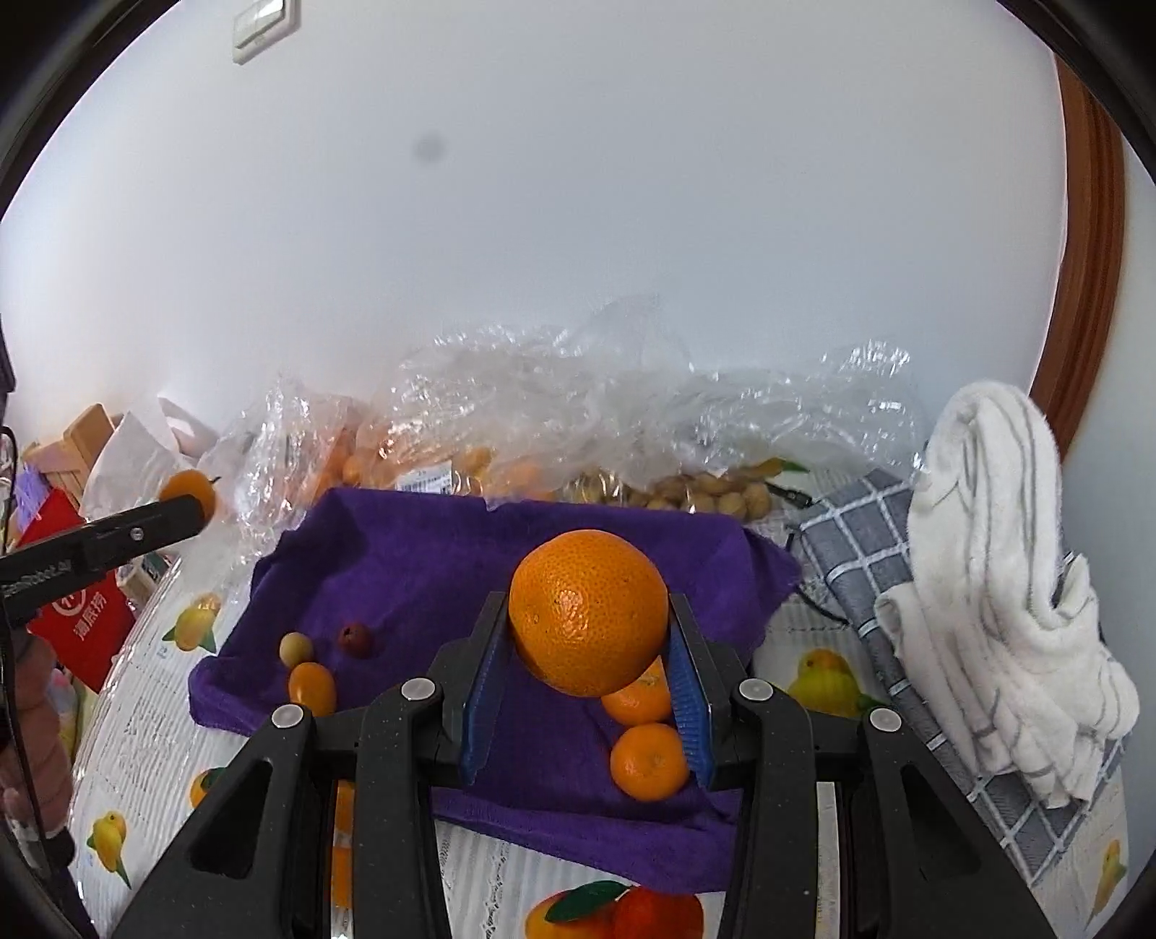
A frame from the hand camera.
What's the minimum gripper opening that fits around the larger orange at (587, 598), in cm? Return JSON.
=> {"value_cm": 3.8}
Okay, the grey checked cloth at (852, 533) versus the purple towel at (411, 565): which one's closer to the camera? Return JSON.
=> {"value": "grey checked cloth"}
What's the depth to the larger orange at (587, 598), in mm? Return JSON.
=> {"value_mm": 100}
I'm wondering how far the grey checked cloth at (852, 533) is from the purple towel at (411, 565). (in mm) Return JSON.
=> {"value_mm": 316}
